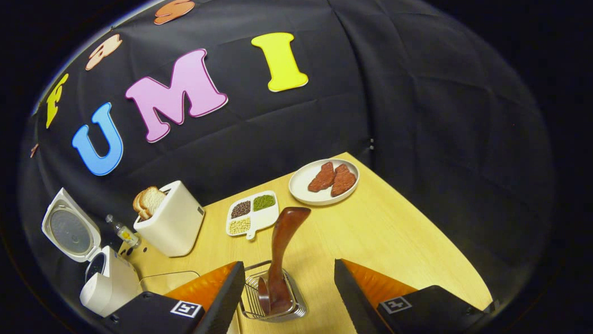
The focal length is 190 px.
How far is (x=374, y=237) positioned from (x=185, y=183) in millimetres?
683

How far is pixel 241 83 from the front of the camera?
0.56 m

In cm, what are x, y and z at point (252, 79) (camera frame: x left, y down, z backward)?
(14.9, -36.2, -57.1)

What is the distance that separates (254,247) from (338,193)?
236mm

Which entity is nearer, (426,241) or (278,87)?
(426,241)

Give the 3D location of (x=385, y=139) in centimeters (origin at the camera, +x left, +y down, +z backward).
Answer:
(-41.7, -15.4, -77.7)

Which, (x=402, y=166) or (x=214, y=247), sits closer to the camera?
(x=214, y=247)

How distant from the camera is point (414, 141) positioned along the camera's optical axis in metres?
0.66

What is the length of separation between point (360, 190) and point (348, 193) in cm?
4.4

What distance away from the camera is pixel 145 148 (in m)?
0.52

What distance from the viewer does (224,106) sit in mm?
577

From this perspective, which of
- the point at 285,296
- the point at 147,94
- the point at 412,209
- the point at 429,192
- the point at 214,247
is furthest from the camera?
the point at 429,192

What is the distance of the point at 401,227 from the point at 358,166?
0.855ft

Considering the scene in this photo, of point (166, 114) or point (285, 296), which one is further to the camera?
point (166, 114)

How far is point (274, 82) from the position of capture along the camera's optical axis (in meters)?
0.60

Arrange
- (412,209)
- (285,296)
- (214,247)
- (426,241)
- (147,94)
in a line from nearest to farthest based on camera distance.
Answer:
(285,296) → (426,241) → (412,209) → (214,247) → (147,94)

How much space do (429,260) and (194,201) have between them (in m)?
0.63

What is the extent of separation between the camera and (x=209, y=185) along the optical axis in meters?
0.66

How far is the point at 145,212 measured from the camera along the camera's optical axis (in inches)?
13.10

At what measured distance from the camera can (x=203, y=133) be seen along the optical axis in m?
0.59

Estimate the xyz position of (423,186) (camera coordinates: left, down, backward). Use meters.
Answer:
(-0.587, 0.083, -0.687)

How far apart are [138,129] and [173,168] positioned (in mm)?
243

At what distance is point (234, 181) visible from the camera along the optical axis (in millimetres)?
692
